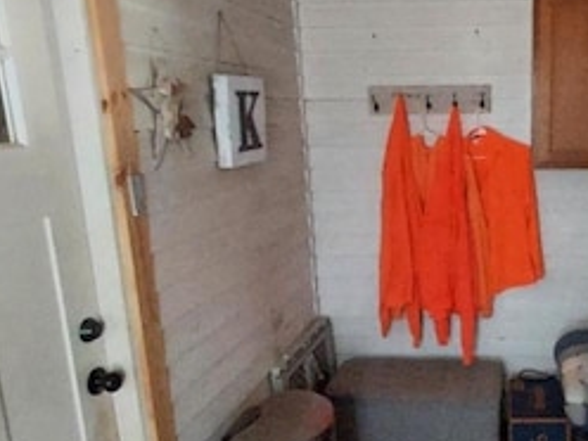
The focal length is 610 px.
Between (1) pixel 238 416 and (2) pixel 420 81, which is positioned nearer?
(1) pixel 238 416

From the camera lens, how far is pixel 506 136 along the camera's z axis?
9.12 feet

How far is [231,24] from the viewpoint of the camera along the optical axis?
2.42 m

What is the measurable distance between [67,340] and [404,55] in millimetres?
1931

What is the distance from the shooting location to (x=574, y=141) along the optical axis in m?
2.40

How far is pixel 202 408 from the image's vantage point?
2093 millimetres

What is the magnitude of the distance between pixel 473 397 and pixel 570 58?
5.00ft

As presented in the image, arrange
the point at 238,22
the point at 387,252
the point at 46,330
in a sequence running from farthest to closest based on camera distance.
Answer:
the point at 387,252
the point at 238,22
the point at 46,330

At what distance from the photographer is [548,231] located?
9.23 ft

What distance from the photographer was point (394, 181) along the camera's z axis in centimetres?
286

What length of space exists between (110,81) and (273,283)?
1195 mm

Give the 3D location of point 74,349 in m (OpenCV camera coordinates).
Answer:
(-0.51, 0.33, 1.71)

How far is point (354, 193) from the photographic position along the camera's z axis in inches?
121

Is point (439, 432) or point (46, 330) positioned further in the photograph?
point (439, 432)

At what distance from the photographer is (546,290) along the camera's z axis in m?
2.86

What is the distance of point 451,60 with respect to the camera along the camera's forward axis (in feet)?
9.31

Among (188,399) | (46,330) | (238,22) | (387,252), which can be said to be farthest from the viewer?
(387,252)

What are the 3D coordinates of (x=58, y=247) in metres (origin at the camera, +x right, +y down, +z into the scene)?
(-0.52, 0.07, 1.67)

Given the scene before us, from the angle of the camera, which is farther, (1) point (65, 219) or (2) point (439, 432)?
(2) point (439, 432)

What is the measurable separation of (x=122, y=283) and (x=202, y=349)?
439 millimetres

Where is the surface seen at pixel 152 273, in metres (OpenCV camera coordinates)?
(-0.36, 0.15, 1.85)

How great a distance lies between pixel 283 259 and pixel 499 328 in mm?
1133

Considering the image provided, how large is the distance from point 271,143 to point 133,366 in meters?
1.22
